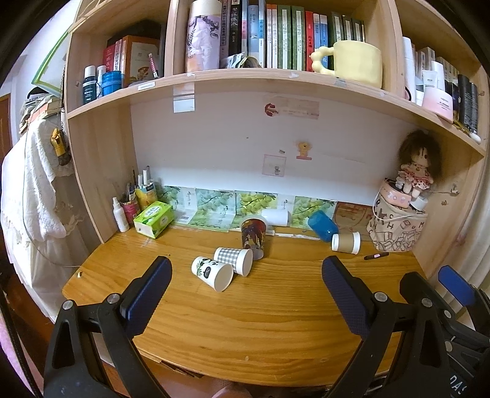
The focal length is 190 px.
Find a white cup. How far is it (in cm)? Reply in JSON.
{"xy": [216, 274], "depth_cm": 38.4}
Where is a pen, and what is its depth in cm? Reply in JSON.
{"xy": [380, 254], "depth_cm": 48.6}
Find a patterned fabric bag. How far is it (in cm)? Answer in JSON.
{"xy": [393, 228], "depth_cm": 46.2}
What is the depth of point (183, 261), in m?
0.493
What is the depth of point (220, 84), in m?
0.488
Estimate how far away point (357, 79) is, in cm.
20.8
